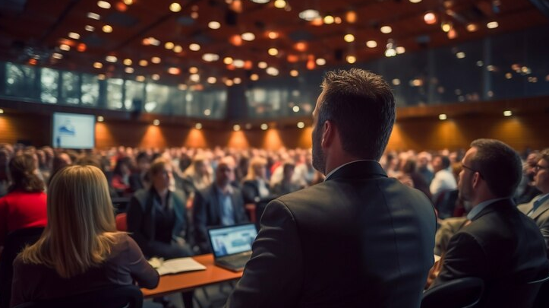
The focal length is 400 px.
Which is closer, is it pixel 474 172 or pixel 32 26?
pixel 474 172

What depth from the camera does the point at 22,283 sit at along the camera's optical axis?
6.17 feet

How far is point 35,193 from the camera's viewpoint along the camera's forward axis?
3404 millimetres

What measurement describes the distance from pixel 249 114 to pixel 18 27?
10957 mm

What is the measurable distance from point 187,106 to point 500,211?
19.2m

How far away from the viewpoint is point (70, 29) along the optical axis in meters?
12.9

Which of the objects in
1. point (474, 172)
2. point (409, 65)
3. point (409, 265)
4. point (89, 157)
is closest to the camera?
point (409, 265)

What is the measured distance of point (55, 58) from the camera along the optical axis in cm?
1552

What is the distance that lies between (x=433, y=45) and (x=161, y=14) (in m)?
9.26

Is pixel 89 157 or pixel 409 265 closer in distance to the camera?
pixel 409 265

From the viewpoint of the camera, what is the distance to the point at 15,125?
16453mm

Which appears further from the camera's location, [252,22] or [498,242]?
[252,22]

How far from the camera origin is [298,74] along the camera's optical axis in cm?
1902

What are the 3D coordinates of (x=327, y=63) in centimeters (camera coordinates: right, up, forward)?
(230, 390, 1723)

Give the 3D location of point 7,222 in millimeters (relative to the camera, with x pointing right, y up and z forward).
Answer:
(-2179, -557, 3254)

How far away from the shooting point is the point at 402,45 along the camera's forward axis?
46.0 feet

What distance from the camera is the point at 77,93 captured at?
54.5 feet

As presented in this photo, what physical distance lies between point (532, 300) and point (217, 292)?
11.3 feet

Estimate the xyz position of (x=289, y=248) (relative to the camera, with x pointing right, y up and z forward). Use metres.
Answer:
(0.04, -0.23, 0.96)

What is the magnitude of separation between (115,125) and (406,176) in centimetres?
1707

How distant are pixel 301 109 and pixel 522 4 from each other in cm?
1015

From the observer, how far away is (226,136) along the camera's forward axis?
2225cm

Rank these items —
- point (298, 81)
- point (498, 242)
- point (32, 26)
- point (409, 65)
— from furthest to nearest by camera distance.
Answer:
point (298, 81)
point (409, 65)
point (32, 26)
point (498, 242)
